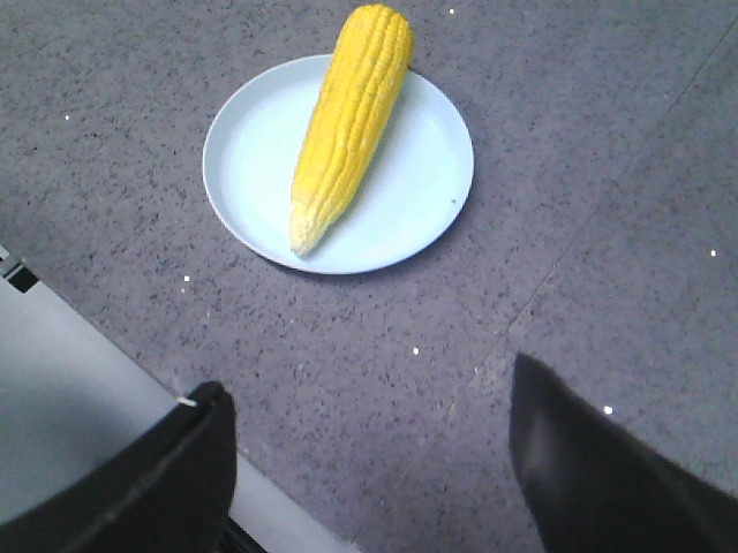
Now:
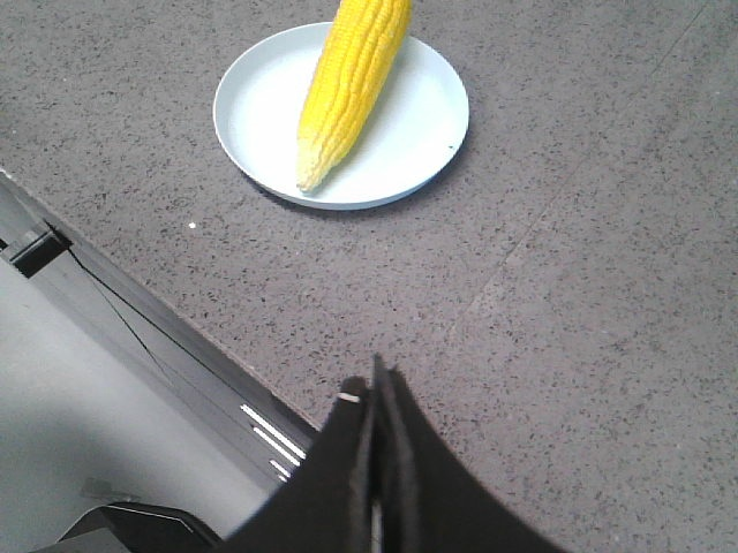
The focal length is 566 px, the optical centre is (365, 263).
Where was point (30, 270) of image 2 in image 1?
[25, 288]
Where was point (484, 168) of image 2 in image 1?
[489, 223]
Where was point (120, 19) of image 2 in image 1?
[104, 45]
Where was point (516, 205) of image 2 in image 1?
[520, 266]
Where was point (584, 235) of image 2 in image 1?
[591, 300]
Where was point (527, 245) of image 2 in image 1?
[531, 312]
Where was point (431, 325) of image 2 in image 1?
[430, 403]
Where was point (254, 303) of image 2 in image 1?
[247, 379]
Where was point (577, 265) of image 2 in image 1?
[583, 335]
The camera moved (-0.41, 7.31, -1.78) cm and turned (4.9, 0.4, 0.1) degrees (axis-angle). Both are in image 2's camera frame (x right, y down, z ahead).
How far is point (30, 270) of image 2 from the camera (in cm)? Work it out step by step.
Same point in image 1: (25, 288)
Lens distortion: small
Without the rotation = (25, 288) rotated by (-4.9, -0.4, -0.1) degrees = (17, 338)
Disparity in y = 338 - 270 = 68 px
Pixels from centre = 338 - 263 = 75 px
Depth = (focal length * move down - pixels from centre * move ahead) / disparity = (566 * 7.31 - 75 * (-1.78)) / 68 = (4137.46 - (-133.5)) / 68 = 4270.96 / 68 = 62.8 cm
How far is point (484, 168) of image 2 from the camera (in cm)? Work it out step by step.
Same point in image 1: (489, 223)
Lens distortion: small
Without the rotation = (489, 223) rotated by (-4.9, -0.4, -0.1) degrees = (485, 271)
Disparity in y = 271 - 168 = 103 px
Pixels from centre = 271 - 263 = 8 px
Depth = (focal length * move down - pixels from centre * move ahead) / disparity = (566 * 7.31 - 8 * (-1.78)) / 103 = (4137.46 - (-14.24)) / 103 = 4151.7 / 103 = 40.3 cm
